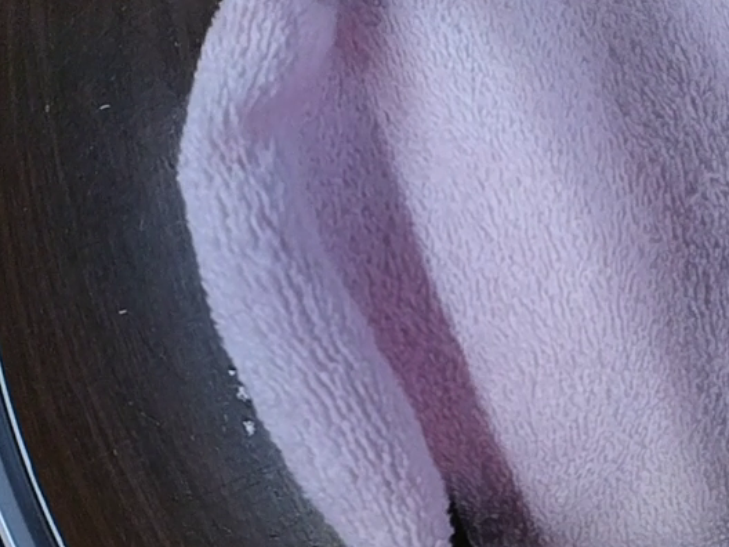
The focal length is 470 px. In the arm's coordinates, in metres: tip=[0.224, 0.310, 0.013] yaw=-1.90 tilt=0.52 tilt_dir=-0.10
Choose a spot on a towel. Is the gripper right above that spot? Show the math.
Towel: at (511, 187)
Spot straight below the gripper: (417, 518)
Error right in the image ≈ 0.022 m
Error up in the image ≈ 0.070 m
Image right, in the arm's axes = (cos(yaw), sin(yaw)) = (cos(-1.90), sin(-1.90)) = (-0.323, -0.946)
Image up, in the arm's axes = (-sin(yaw), cos(yaw)) = (0.946, -0.323)
Move = error right × image right + error up × image up = 0.022 × (-0.323, -0.946) + 0.070 × (0.946, -0.323) = (0.059, -0.043) m
Target = tip + move = (0.224, 0.310) + (0.059, -0.043) = (0.283, 0.267) m
Distance to move = √(0.059² + (-0.043)²) = 0.073 m
Lined up (within 0.02 m)? 0.073 ≥ 0.02, so no
